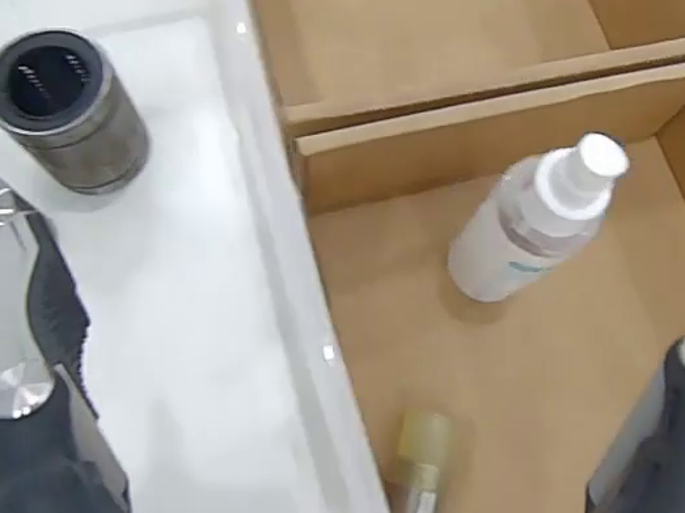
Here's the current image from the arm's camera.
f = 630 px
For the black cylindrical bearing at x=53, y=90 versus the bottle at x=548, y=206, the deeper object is the black cylindrical bearing.
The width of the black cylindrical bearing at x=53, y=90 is 4.7cm.
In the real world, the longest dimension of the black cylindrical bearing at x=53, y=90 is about 7.8cm.
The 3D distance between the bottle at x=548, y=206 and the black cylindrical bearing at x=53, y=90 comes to 22.9cm.
